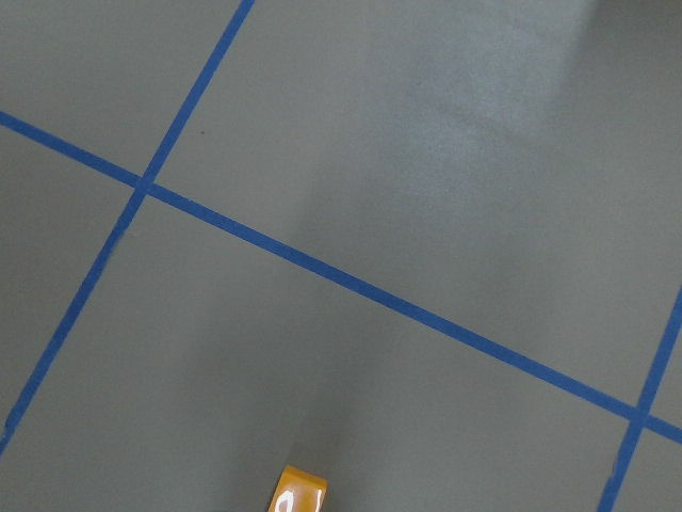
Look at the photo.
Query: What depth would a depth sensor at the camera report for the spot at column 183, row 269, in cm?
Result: 36.7
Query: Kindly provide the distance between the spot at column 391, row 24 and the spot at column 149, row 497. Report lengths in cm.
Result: 39.8
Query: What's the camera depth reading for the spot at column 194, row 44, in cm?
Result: 39.4
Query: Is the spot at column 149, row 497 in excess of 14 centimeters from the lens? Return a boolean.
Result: True
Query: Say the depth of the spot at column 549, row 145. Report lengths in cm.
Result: 37.8
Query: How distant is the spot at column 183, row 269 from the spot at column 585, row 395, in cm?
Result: 30.5
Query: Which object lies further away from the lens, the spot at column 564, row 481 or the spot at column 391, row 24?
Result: spot at column 391, row 24
